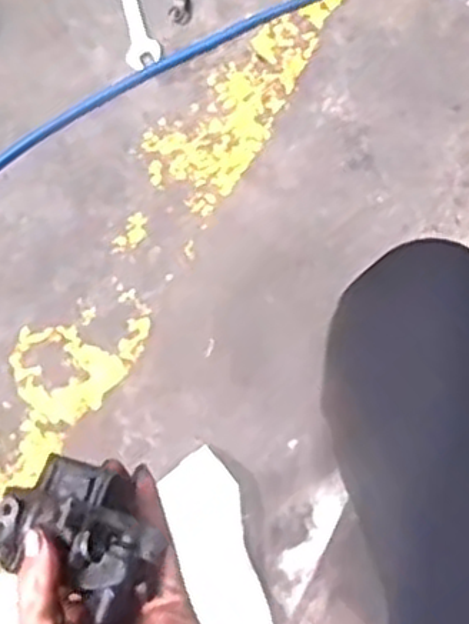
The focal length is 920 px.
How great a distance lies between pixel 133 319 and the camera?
0.930 m

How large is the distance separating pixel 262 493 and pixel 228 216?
0.895 ft

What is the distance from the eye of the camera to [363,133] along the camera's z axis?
91.4 cm

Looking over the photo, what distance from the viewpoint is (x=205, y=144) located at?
3.112ft

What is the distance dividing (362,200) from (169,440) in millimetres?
306

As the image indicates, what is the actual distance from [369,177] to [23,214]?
0.362 m

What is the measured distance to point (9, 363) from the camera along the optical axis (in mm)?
937

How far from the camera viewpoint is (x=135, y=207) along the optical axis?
3.109 feet

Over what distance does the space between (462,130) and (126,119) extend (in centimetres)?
35.1

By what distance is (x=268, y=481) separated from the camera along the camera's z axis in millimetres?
891

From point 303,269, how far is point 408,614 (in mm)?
463

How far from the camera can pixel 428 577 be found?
1.606ft

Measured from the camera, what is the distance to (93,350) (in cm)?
92.8

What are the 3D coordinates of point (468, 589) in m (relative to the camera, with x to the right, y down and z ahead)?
(0.119, 0.139, 0.479)

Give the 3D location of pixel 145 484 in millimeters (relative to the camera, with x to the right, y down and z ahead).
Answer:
(-50, 96, 534)

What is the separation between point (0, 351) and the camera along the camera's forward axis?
93.8 centimetres

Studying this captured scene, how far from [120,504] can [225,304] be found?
1.405 feet

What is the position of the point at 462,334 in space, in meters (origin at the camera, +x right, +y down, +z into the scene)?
(0.131, 0.012, 0.528)
